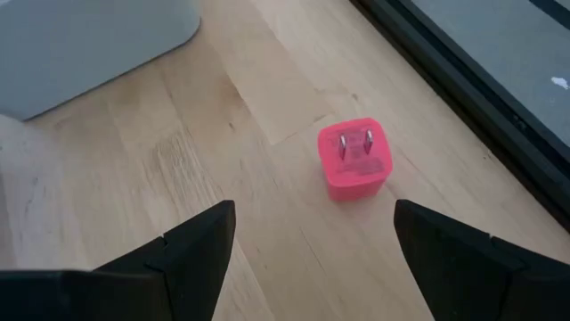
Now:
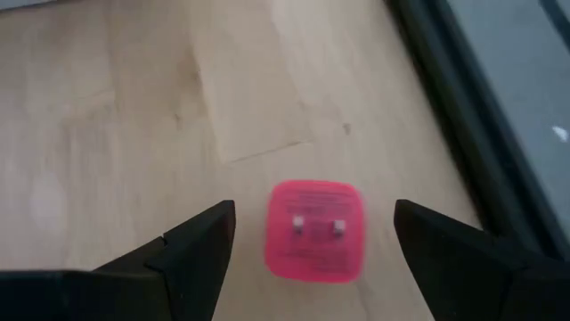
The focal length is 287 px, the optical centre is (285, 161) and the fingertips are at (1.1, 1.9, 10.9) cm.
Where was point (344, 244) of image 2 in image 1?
[375, 152]
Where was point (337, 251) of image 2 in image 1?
[372, 159]
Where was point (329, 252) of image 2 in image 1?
[366, 161]
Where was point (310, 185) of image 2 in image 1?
[341, 126]
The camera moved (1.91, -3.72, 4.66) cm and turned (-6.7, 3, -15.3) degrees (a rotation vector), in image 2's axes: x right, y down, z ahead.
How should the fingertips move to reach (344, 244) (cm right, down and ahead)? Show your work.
Match in image 1: (375, 152)
Lens distortion: small
With the camera's turn undone = (375, 152) rotated by (6.7, -3, 15.3) degrees = (363, 141)
Disparity in y = 141 − 244 = -103 px
Pixels from centre = 141 − 161 = -20 px
Depth = (focal length × move down − pixels from centre × move ahead) / disparity = (287 × (-3.72) − (-20) × 4.66) / (-103) = (-1067.64 − (-93.2)) / (-103) = -974.44 / (-103) = 9.5 cm
Right of the camera = (x − centre x) × depth / focal length = (344 − 285) × 9.5 / 287 = 2.0 cm
Down from the camera = (y − centre y) × depth / focal length = (244 − 161) × 9.5 / 287 = 2.7 cm
From the fingertips = (right, down, depth) − fingertips = (2.0, 2.7, 9.5) − (1.1, 1.9, 10.9) = (0.9, 0.8, -1.4) cm
Between the fingers? yes
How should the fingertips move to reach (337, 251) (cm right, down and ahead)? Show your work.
Match in image 1: (372, 159)
Lens distortion: small
With the camera's turn undone = (372, 159) rotated by (6.7, -3, 15.3) degrees = (358, 147)
Disparity in y = 147 − 251 = -104 px
Pixels from centre = 147 − 161 = -14 px
Depth = (focal length × move down − pixels from centre × move ahead) / disparity = (287 × (-3.72) − (-14) × 4.66) / (-104) = (-1067.64 − (-65.24)) / (-104) = -1002.4 / (-104) = 9.6 cm
Right of the camera = (x − centre x) × depth / focal length = (337 − 285) × 9.6 / 287 = 1.7 cm
Down from the camera = (y − centre y) × depth / focal length = (251 − 161) × 9.6 / 287 = 3.0 cm
From the fingertips = (right, down, depth) − fingertips = (1.7, 3.0, 9.6) − (1.1, 1.9, 10.9) = (0.6, 1.1, -1.3) cm
Between the fingers? yes
